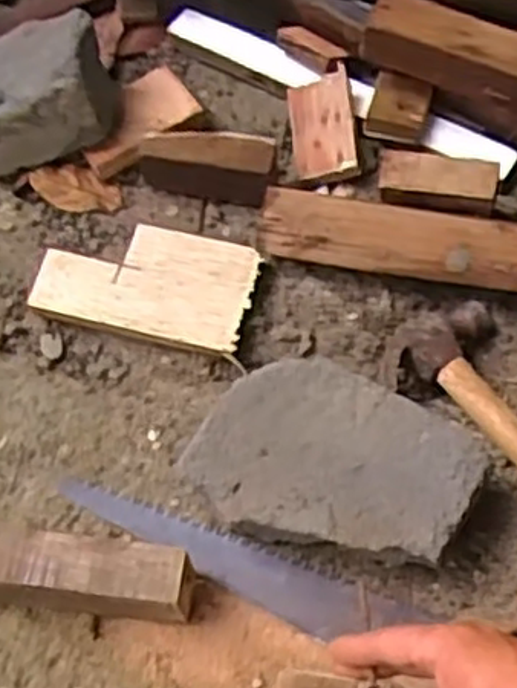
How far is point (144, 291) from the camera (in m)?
0.79
